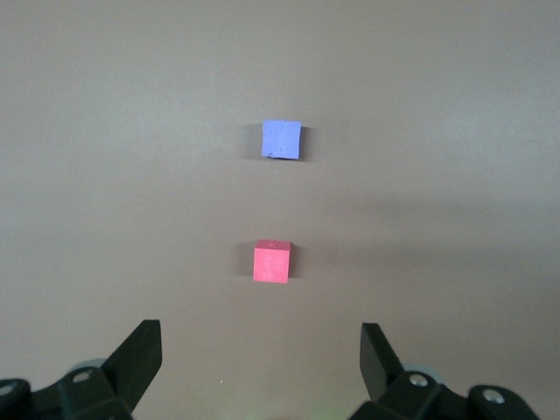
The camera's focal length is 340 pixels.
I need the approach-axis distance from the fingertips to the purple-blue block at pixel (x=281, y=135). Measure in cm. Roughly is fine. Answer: 40 cm along the approach axis.
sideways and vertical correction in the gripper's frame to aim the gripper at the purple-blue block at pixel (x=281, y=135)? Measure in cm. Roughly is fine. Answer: You'd move 1 cm to the right and 15 cm up.
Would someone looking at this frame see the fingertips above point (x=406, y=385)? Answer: Yes.
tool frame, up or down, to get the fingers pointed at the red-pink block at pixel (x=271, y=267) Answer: To aim directly at the red-pink block at pixel (x=271, y=267), the end effector must shift, in its own frame, down.
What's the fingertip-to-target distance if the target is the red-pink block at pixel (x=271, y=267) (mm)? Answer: I estimate 423 mm.
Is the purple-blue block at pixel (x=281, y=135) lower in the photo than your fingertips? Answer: No.
